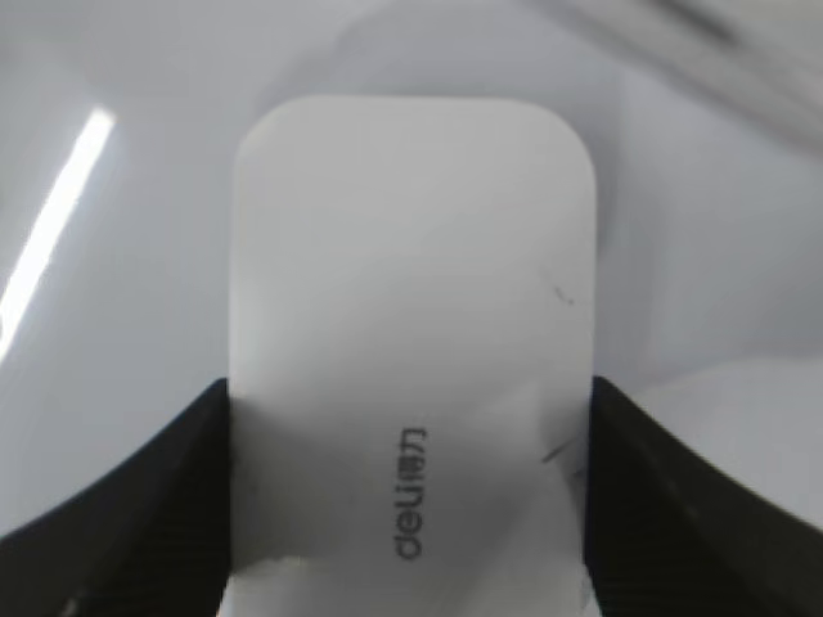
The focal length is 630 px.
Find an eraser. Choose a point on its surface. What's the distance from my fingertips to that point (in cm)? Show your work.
Where the fingertips would meet: at (408, 417), depth ≈ 12.1 cm
Eraser: at (412, 336), depth ≈ 10.4 cm
Forward = object depth - fingertip depth = 10.4 - 12.1 = -1.7 cm
Right of the fingertips ≈ 0.1 cm
Down from the fingertips ≈ -1.7 cm
Straight-line distance = √(forward² + right² + down²) = √((-1.7)² + 0.1² + (-1.7)²) = 2.4 cm
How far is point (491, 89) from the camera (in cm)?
12.1
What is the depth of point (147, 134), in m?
0.126
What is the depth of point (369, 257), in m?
0.103
